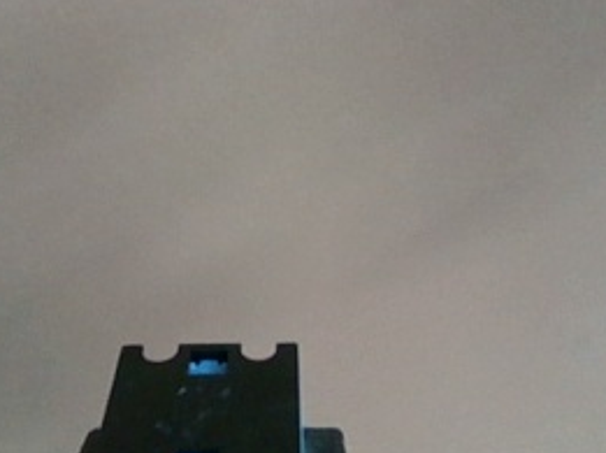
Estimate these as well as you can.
Question: i need the depth for the surface at (x=437, y=442)
(Unit: centimeters)
Answer: 33.2 cm

Question: I need to know which of the surface at (x=56, y=249) and the surface at (x=479, y=451) is farther from the camera.
Answer: the surface at (x=479, y=451)

Question: How far off is the surface at (x=544, y=437) from whoever took this picture, in centimeters?
Answer: 34.2 cm

Question: I need to know: is the surface at (x=49, y=205) nearer the camera than the surface at (x=409, y=305) is?
Answer: yes

Question: What's the range from the camera to the surface at (x=119, y=228), in centimeters?
Answer: 26.6 cm

Question: Work out how far the surface at (x=119, y=228) is from the surface at (x=49, y=205). (Unit: centimeters)
Answer: 2.1 cm

Question: Not the pixel distance, the real one: how far is the surface at (x=437, y=442) from the surface at (x=544, y=437), in centimeters?
Answer: 4.2 cm

